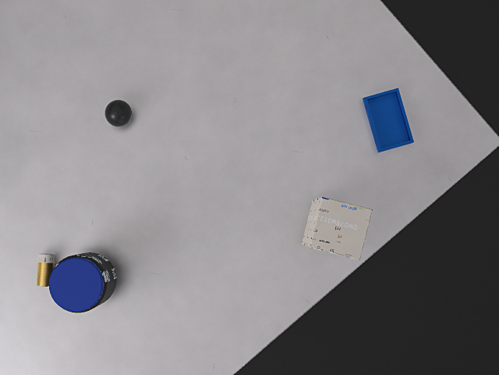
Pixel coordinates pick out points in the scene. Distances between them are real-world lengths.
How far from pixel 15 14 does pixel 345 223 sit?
2.110ft

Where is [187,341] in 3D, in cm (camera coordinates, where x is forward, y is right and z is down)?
(150.6, -9.9, 24.5)

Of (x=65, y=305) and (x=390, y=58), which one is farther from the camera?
(x=390, y=58)

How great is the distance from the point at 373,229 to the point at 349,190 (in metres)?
0.073

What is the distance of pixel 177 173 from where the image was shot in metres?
1.516

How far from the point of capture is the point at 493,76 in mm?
2287

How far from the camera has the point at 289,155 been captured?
1.518 m

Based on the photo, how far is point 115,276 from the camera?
1.487m

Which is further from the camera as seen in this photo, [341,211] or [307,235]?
[307,235]

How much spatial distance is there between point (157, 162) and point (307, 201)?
24.8 cm

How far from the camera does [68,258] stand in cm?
139.7

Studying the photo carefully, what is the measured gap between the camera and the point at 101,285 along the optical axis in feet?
4.525

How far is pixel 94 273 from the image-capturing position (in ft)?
4.525

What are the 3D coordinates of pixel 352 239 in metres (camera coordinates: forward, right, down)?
(1.309, 0.142, 0.072)

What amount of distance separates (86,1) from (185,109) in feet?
0.776

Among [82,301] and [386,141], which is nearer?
[82,301]

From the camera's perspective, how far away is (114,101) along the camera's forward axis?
1.488m
